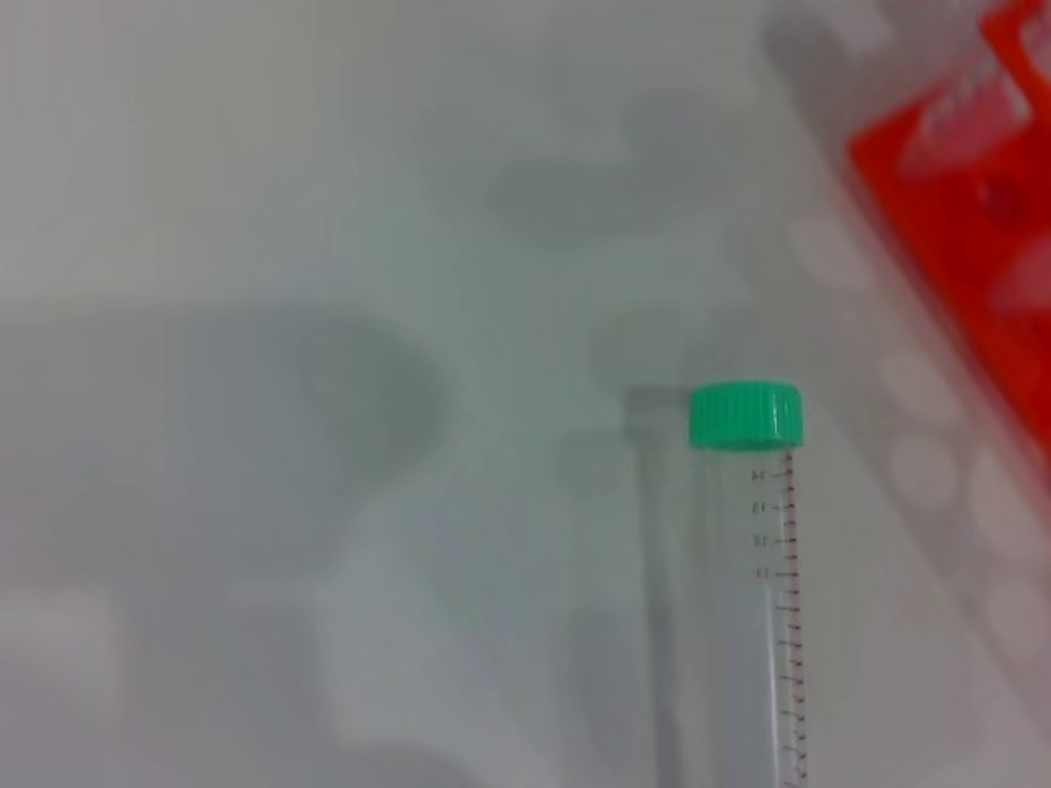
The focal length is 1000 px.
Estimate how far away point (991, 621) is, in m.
0.211
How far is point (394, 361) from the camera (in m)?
0.186
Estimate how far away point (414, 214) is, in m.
0.195
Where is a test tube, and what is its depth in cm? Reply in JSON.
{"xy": [746, 422], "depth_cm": 17.8}
